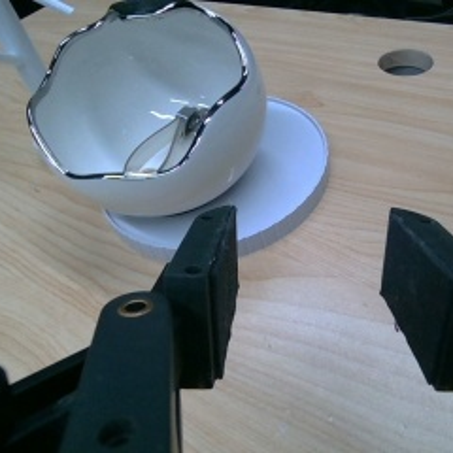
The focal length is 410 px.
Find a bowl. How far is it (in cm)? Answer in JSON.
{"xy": [148, 106], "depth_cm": 29.0}
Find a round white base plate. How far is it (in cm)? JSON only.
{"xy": [278, 191], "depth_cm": 27.0}
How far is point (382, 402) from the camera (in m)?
0.190
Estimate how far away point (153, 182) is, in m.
0.211
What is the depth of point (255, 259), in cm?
25.2
